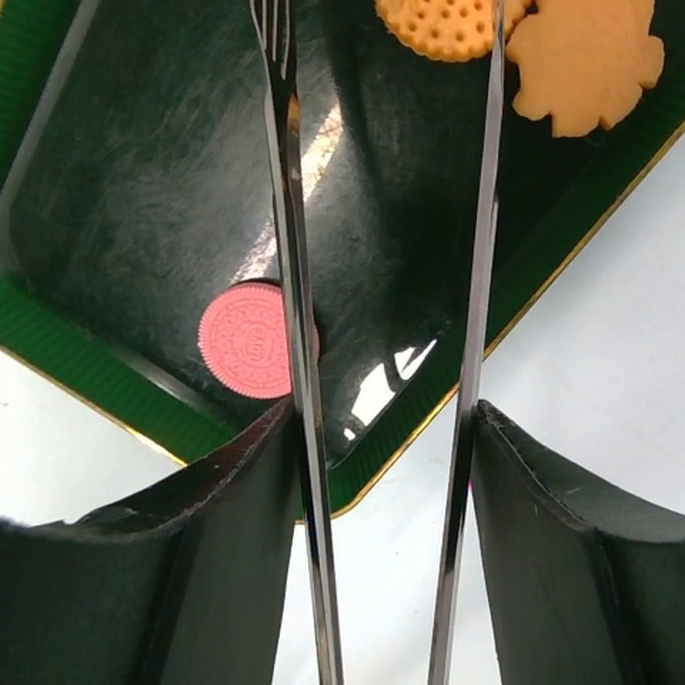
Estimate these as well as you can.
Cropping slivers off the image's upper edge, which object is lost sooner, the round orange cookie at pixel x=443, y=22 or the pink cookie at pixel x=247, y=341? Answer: The round orange cookie.
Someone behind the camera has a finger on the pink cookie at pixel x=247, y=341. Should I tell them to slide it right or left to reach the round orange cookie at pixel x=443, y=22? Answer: Right.
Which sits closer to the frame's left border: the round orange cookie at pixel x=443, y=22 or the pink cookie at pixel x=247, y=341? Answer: The pink cookie.
